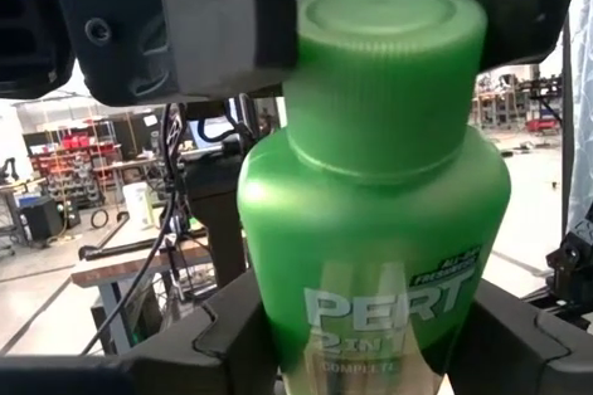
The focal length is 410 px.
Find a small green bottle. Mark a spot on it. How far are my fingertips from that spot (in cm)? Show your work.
Where the fingertips would meet: at (359, 282), depth ~ 11.0 cm
Small green bottle: at (375, 271), depth ~ 5.9 cm
Ahead = object depth - fingertip depth = 5.9 - 11.0 = -5.1 cm
Right of the fingertips ~ -0.2 cm
Down from the fingertips ~ -1.0 cm
Straight-line distance = sqrt(ahead**2 + right**2 + down**2) = sqrt((-5.1)**2 + (-0.2)**2 + (-1.0)**2) = 5.2 cm
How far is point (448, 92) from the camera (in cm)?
4.9
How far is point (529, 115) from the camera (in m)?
4.839
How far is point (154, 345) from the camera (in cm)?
6.1
